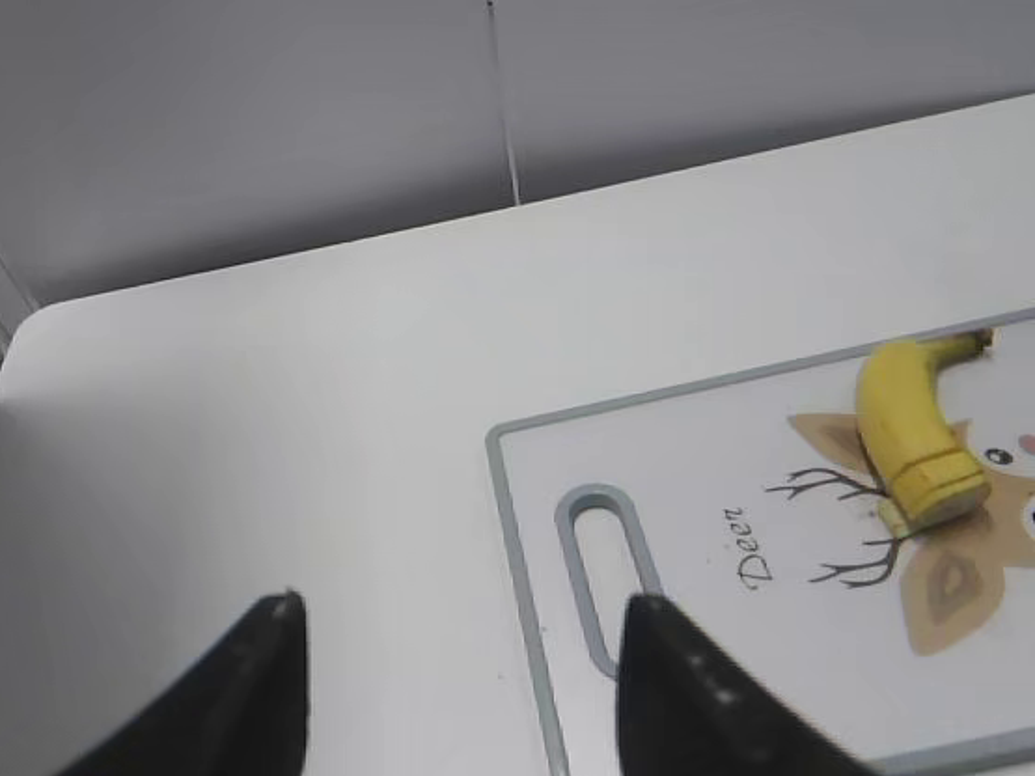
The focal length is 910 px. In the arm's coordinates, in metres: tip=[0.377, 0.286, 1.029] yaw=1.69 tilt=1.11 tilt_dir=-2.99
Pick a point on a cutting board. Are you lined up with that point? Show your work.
Cutting board: pixel (722, 495)
Going straight down, the gripper lands: below the picture
Gap right in the picture ≈ 0.117 m
Gap up in the picture ≈ 0.228 m
Picture right, in the arm's axes = (cos(yaw), sin(yaw)) = (cos(1.69), sin(1.69)) = (-0.119, 0.993)
Picture up, in the arm's axes = (-sin(yaw), cos(yaw)) = (-0.993, -0.119)
Move = gap right * picture right + gap up * picture up = 0.117 * (-0.119, 0.993) + 0.228 * (-0.993, -0.119) = (-0.240, 0.089) m
Goal = tip + move = (0.377, 0.286) + (-0.240, 0.089) = (0.137, 0.375) m
Length of the move = sqrt((-0.240)^2 + 0.089^2) = 0.256 m
Lined up (within 0.02 m)? 0.256 >= 0.02, so no
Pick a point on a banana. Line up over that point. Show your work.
Banana: pixel (933, 480)
Going straight down, the gripper lands: below the picture
Gap right in the picture ≈ 0.198 m
Gap up in the picture ≈ 0.203 m
Picture right, in the arm's axes = (cos(yaw), sin(yaw)) = (cos(1.69), sin(1.69)) = (-0.119, 0.993)
Picture up, in the arm's axes = (-sin(yaw), cos(yaw)) = (-0.993, -0.119)
Move = gap right * picture right + gap up * picture up = 0.198 * (-0.119, 0.993) + 0.203 * (-0.993, -0.119) = (-0.225, 0.172) m
Goal = tip + move = (0.377, 0.286) + (-0.225, 0.172) = (0.152, 0.458) m
Length of the move = sqrt((-0.225)^2 + 0.172^2) = 0.283 m
Already lined up (within 0.02 m)? 0.283 >= 0.02, so no
